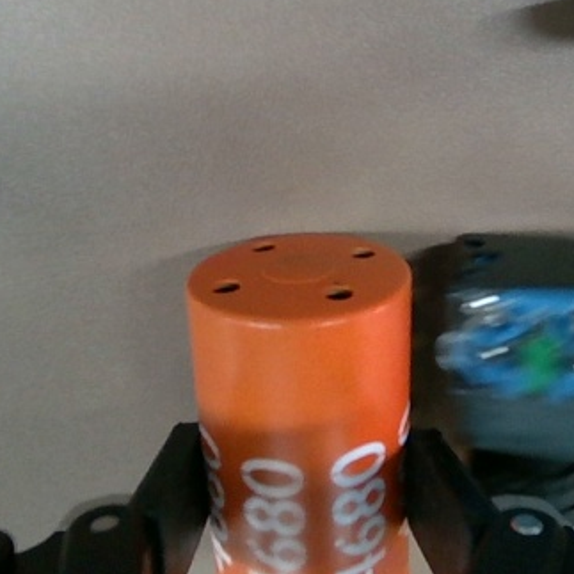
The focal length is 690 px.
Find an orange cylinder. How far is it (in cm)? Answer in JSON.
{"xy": [297, 315], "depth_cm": 12.2}
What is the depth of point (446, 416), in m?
0.174
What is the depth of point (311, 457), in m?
0.127
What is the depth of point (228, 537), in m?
0.139
